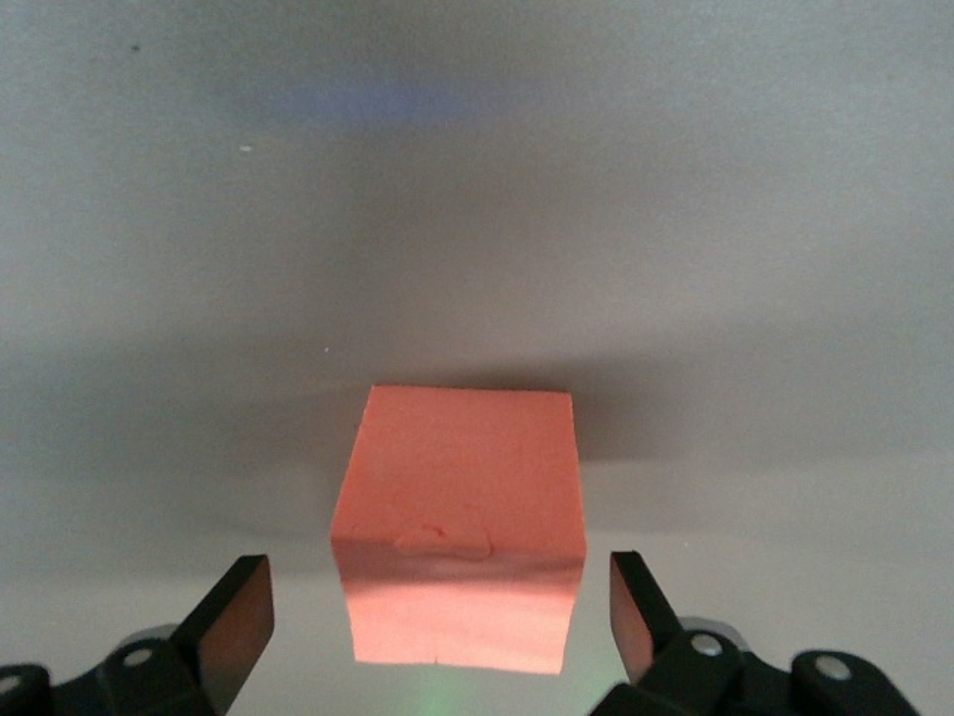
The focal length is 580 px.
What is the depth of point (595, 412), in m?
0.181
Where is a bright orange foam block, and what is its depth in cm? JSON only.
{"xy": [458, 537], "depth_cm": 13.4}
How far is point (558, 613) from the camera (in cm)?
14.4
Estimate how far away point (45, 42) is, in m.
0.129
